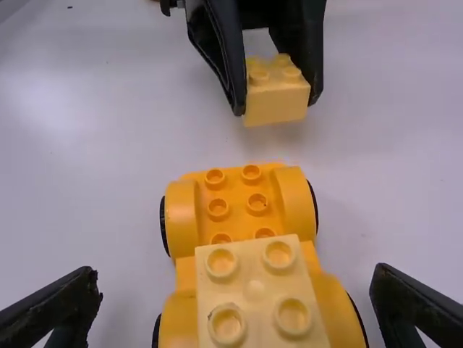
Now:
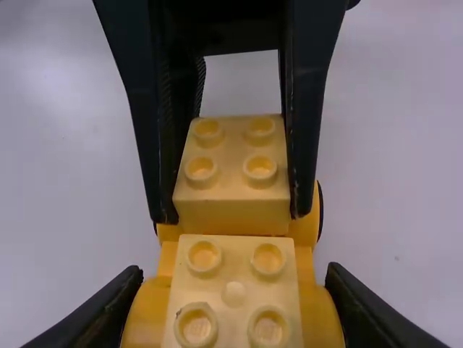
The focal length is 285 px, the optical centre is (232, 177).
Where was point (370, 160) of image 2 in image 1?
[340, 150]
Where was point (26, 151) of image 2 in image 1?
[21, 168]
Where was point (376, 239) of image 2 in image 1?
[346, 220]
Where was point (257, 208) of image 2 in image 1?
moved
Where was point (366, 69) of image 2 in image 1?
[335, 67]
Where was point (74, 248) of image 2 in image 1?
[69, 251]
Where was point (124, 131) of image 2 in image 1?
[112, 143]
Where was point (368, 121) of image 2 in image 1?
[337, 115]
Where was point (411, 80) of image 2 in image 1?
[378, 74]
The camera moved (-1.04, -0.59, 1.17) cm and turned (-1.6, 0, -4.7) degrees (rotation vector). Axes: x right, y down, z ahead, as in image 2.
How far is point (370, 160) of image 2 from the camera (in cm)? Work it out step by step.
In image 1: (340, 150)
Lens distortion: small
With the camera's turn undone = (340, 150) rotated by (1.6, 0, 4.7) degrees = (342, 151)
Shift in x = 342 - 370 = -28 px
Pixels from centre = 342 - 232 = 110 px
Depth = (focal length · move right - pixels from centre · move ahead) / shift = (285 · (-1.04) - 110 · 1.17) / (-28) = (-296.4 - 128.7) / (-28) = -425.1 / (-28) = 15.2 cm
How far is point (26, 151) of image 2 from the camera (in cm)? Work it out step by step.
In image 1: (21, 168)
Lens distortion: small
With the camera's turn undone = (21, 168) rotated by (1.6, 0, 4.7) degrees = (22, 143)
Shift in y = 143 - 151 = -8 px, too small to triangulate
Depth ≈ 15.7 cm
